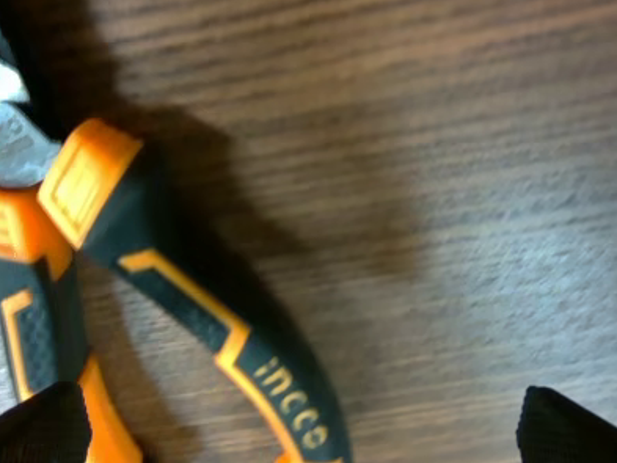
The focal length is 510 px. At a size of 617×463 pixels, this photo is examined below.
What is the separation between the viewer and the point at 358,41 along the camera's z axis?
0.321ft

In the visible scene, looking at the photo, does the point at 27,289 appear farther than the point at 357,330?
No

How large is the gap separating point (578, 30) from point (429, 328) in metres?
0.074

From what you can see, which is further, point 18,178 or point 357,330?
point 357,330

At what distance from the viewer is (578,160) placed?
11.1cm

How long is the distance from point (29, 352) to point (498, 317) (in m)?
0.107

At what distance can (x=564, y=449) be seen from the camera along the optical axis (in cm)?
8.0

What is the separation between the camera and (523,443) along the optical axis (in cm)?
9.6

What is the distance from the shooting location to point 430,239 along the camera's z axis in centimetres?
11.7

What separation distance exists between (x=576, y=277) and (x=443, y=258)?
34 mm

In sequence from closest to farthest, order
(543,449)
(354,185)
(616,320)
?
(543,449), (354,185), (616,320)

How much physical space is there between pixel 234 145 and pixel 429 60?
0.140 ft

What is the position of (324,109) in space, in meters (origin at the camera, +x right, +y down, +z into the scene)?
(0.003, -0.025, 0.103)

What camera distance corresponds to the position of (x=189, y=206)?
0.110 metres

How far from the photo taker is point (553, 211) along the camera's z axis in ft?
0.380

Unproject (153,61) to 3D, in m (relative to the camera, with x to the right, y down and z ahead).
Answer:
(-0.030, -0.033, 0.097)

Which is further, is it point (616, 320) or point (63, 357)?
point (616, 320)

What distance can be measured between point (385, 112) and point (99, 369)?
9.3 cm

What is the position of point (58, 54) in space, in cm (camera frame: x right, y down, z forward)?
(-4.7, -3.4, 9.5)

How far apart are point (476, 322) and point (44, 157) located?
0.104 m

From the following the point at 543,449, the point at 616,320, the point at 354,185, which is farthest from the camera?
the point at 616,320

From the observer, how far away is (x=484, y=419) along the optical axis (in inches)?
5.59

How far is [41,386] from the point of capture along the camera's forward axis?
10.5 cm
